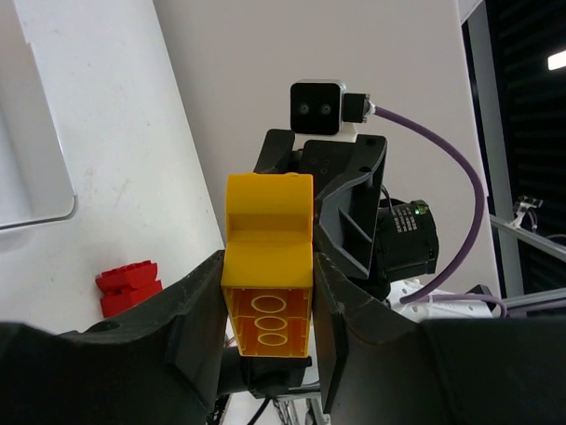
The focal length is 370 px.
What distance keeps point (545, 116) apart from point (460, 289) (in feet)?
10.15

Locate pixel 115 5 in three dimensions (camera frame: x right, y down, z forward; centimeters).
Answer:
(-23.4, -29.0, 51.3)

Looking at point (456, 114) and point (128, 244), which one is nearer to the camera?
point (128, 244)

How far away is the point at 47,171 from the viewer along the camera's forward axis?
0.28 metres

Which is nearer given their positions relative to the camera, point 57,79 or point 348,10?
point 57,79

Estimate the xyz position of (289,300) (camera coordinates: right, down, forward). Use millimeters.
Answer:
(2, 34, 141)

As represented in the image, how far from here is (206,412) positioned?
102 millimetres

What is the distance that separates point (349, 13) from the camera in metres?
0.68

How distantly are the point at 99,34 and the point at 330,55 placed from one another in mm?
407

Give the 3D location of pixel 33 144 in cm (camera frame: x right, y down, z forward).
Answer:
(-18.9, -5.1, 27.7)

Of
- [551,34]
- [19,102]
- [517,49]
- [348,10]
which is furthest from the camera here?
[517,49]

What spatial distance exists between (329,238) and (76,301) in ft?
0.81

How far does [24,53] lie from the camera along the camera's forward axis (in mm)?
271

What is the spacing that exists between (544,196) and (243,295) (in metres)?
4.03

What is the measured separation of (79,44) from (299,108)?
0.917 ft

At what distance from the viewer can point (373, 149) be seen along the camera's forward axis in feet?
0.81

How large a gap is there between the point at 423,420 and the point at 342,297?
0.06 metres

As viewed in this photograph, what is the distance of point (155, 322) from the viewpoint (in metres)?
0.08

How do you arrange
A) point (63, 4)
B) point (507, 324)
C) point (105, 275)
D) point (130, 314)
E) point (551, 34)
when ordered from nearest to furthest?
point (507, 324) → point (130, 314) → point (105, 275) → point (63, 4) → point (551, 34)

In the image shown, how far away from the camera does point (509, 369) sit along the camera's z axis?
0.097 ft

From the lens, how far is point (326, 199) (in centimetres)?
18.3

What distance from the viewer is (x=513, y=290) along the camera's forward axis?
3.75 m
